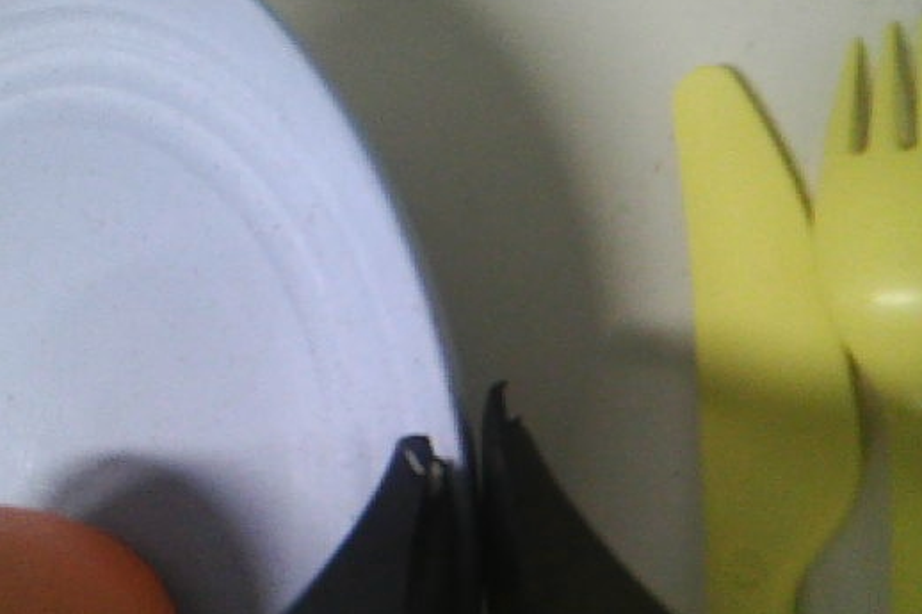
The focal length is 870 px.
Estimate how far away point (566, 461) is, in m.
0.146
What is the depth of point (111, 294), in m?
0.176
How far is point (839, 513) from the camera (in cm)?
11.6
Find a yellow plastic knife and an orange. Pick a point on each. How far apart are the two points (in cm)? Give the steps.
Yellow plastic knife: pixel (766, 388), depth ≈ 12.6 cm
Orange: pixel (9, 609), depth ≈ 13.4 cm
Gap across the image ≈ 11.7 cm
Depth gap = 13.4 - 12.6 = 0.8 cm
Total distance = √(gap across the image² + depth gap²) = √(11.7² + 0.8²) = 11.7 cm
